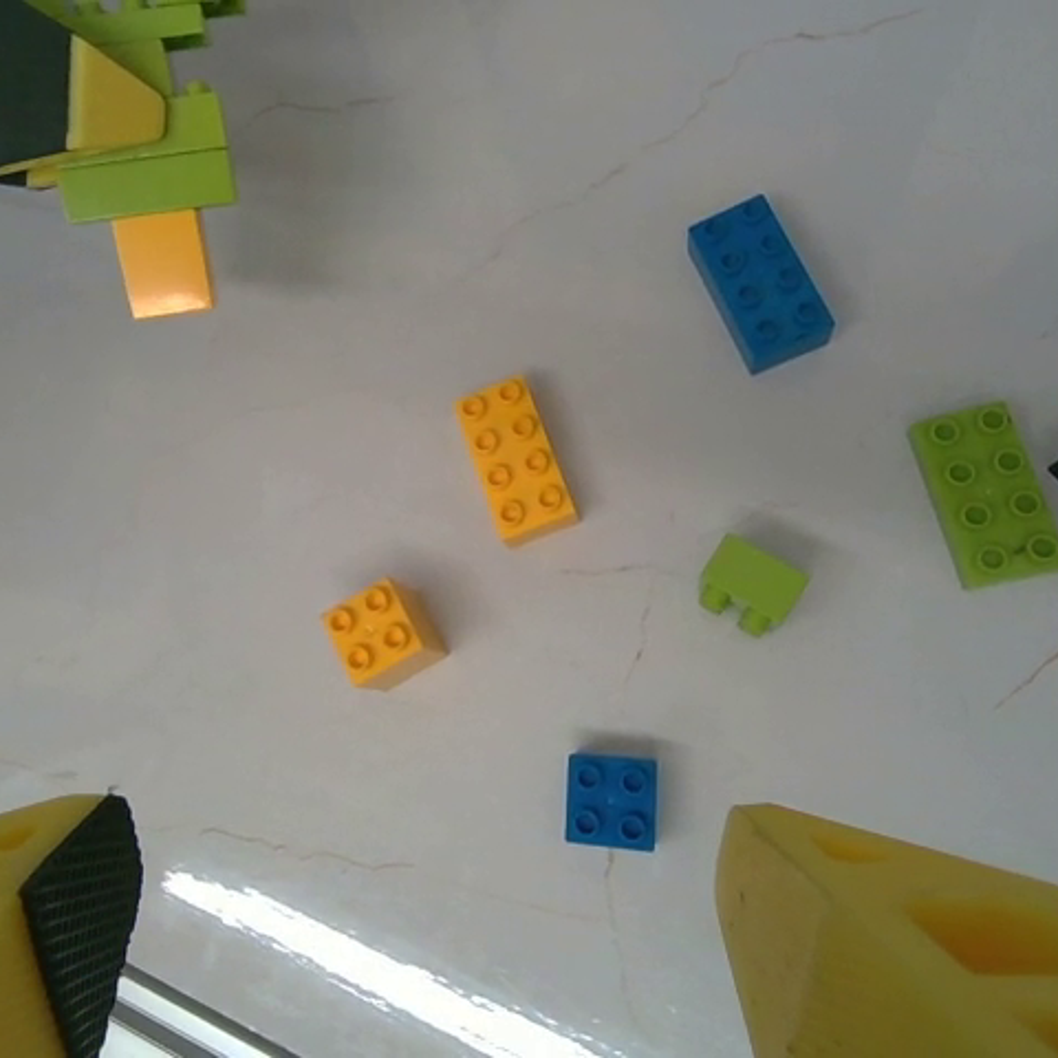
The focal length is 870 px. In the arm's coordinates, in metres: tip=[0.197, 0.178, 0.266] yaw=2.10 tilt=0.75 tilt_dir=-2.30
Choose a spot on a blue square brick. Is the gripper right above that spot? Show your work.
Blue square brick: at (609, 799)
Spot straight below the gripper: (598, 771)
Error right in the image ≈ 0.003 m
Error up in the image ≈ -0.010 m
Image right, in the arm's axes = (cos(yaw), sin(yaw)) = (cos(2.10), sin(2.10)) = (-0.505, 0.863)
Image up, in the arm's axes = (-sin(yaw), cos(yaw)) = (-0.863, -0.505)
Move = error right × image right + error up × image up = 0.003 × (-0.505, 0.863) + (-0.010) × (-0.863, -0.505) = (0.007, 0.008) m
New position = tip + move = (0.197, 0.178) + (0.007, 0.008) = (0.204, 0.186) m
Distance to move = √(0.007² + 0.008²) = 0.011 m
Lined up (within 0.02 m)? 0.011 < 0.02, so yes
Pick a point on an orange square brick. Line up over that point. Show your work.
Orange square brick: at (382, 633)
Spot straight below the gripper: (598, 771)
Error right in the image ≈ -0.077 m
Error up in the image ≈ 0.049 m
Image right, in the arm's axes = (cos(yaw), sin(yaw)) = (cos(2.10), sin(2.10)) = (-0.505, 0.863)
Image up, in the arm's axes = (-sin(yaw), cos(yaw)) = (-0.863, -0.505)
Move = error right × image right + error up × image up = -0.077 × (-0.505, 0.863) + 0.049 × (-0.863, -0.505) = (-0.003, -0.091) m
New position = tip + move = (0.197, 0.178) + (-0.003, -0.091) = (0.194, 0.087) m
Distance to move = √((-0.003)² + (-0.091)²) = 0.091 m
Already lined up (within 0.02 m)? 0.091 ≥ 0.02, so no
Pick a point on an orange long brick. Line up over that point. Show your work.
Orange long brick: at (512, 459)
Spot straight below the gripper: (598, 771)
Error right in the image ≈ -0.029 m
Error up in the image ≈ 0.120 m
Image right, in the arm's axes = (cos(yaw), sin(yaw)) = (cos(2.10), sin(2.10)) = (-0.505, 0.863)
Image up, in the arm's axes = (-sin(yaw), cos(yaw)) = (-0.863, -0.505)
Move = error right × image right + error up × image up = -0.029 × (-0.505, 0.863) + 0.120 × (-0.863, -0.505) = (-0.089, -0.086) m
New position = tip + move = (0.197, 0.178) + (-0.089, -0.086) = (0.108, 0.092) m
Distance to move = √((-0.089)² + (-0.086)²) = 0.124 m
Already lined up (within 0.02 m)? 0.124 ≥ 0.02, so no
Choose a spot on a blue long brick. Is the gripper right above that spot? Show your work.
Blue long brick: at (761, 281)
Spot straight below the gripper: (598, 771)
Error right in the image ≈ 0.071 m
Error up in the image ≈ 0.184 m
Image right, in the arm's axes = (cos(yaw), sin(yaw)) = (cos(2.10), sin(2.10)) = (-0.505, 0.863)
Image up, in the arm's axes = (-sin(yaw), cos(yaw)) = (-0.863, -0.505)
Move = error right × image right + error up × image up = 0.071 × (-0.505, 0.863) + 0.184 × (-0.863, -0.505) = (-0.195, -0.032) m
New position = tip + move = (0.197, 0.178) + (-0.195, -0.032) = (0.002, 0.146) m
Distance to move = √((-0.195)² + (-0.032)²) = 0.198 m
Lined up (within 0.02 m)? 0.198 ≥ 0.02, so no
